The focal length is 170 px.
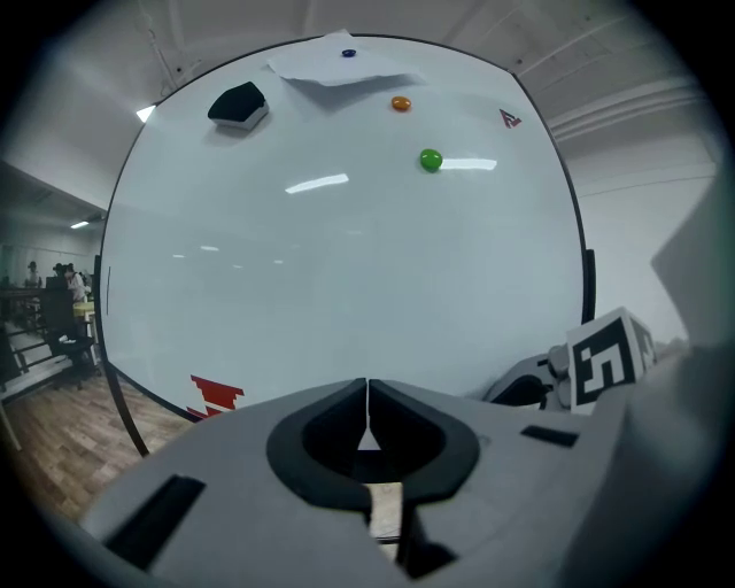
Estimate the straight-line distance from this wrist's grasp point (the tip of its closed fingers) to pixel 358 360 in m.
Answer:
0.086

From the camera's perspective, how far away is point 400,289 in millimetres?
189

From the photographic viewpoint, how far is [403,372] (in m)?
0.192

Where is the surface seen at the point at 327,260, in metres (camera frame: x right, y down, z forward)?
(-0.044, -0.038, 0.187)

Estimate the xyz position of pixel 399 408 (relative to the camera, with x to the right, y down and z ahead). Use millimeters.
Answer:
(15, 56, 75)

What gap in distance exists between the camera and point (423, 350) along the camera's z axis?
0.192 metres

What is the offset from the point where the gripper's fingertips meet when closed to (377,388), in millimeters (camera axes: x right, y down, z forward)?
(-2, 2, -16)

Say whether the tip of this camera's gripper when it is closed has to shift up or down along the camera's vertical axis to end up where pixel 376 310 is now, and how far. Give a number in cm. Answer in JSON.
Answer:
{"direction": "up", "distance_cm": 3.5}

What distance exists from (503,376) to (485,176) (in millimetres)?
283

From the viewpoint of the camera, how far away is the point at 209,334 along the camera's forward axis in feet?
0.611

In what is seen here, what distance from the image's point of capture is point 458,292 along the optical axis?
191 mm

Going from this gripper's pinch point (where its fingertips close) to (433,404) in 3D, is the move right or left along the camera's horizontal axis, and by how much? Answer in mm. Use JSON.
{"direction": "right", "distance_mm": 22}

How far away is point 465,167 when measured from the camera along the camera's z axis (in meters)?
0.187

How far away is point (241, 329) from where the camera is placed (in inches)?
7.36

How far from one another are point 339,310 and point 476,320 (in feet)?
0.542

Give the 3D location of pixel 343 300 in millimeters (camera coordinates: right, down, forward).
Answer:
(-26, 7, 188)

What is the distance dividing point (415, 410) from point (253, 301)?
0.203 m

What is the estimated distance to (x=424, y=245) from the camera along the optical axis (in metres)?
0.188

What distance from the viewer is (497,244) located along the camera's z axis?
19.1cm

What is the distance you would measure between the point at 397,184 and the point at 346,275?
0.126 m

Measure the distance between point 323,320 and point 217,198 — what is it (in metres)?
0.232

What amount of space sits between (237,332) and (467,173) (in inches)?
14.47
